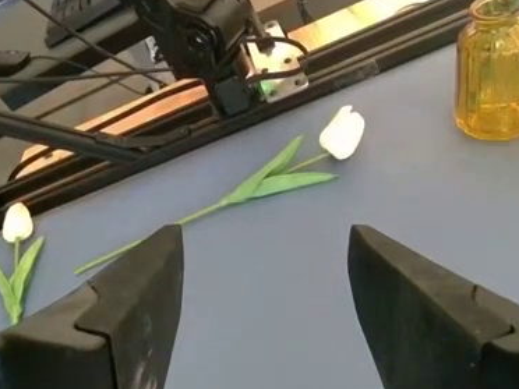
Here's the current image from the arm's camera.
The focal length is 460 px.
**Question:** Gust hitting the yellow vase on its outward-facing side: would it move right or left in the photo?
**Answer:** left

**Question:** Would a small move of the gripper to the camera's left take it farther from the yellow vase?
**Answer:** yes

